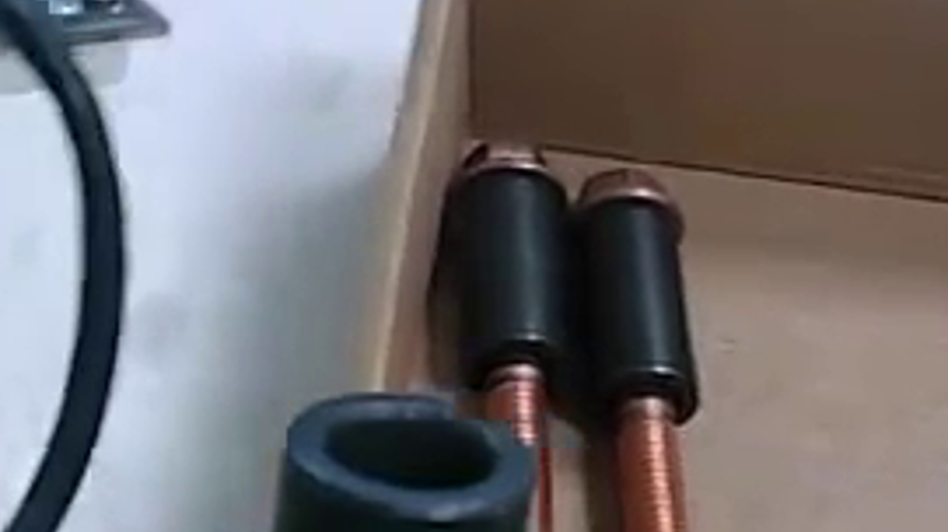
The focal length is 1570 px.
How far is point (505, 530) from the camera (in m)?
0.117
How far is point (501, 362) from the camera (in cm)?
24.7
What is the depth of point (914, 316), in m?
0.273
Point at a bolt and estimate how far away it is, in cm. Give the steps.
Position in the image: (645, 379)
Opposite edges: (593, 393), (698, 382)
Size in the image = sqrt((698 - 593)**2 + (393 - 382)**2) = 106 px
Physical size ~ 1.6 cm
Depth = focal length * physical size / size in the image = 1570 * 1.6 / 106 = 23.7 cm
